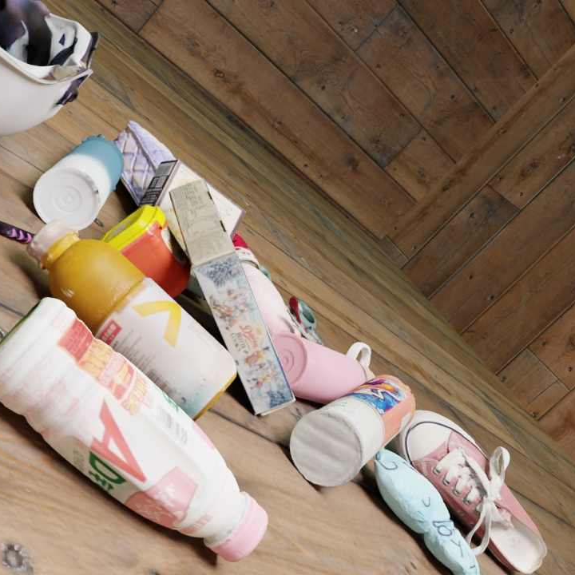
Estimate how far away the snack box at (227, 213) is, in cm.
85.2
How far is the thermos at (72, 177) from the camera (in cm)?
79.0
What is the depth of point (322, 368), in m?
0.831
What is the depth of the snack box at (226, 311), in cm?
73.4
